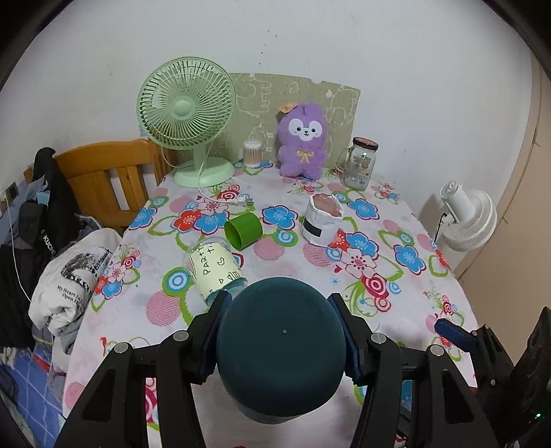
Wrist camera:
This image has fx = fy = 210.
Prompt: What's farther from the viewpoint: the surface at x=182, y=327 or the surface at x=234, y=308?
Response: the surface at x=182, y=327

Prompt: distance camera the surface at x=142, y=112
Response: Estimated at 32.5 cm.

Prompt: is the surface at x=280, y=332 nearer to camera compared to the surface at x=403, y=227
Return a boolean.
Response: True

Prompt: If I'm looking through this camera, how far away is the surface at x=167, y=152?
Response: It's 54.6 cm away.

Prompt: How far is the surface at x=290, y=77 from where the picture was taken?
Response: About 46.8 cm from the camera.

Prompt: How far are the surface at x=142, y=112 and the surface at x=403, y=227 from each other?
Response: My estimate is 66.0 cm.

